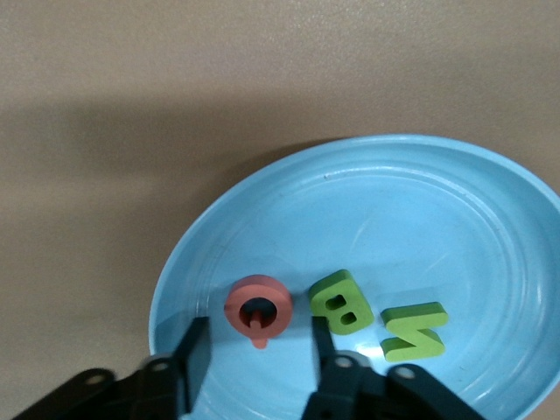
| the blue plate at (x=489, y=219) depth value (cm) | 15.2 |
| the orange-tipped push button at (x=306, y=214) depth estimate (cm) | no orange-tipped push button in view |
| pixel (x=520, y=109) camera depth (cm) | 14.0 |
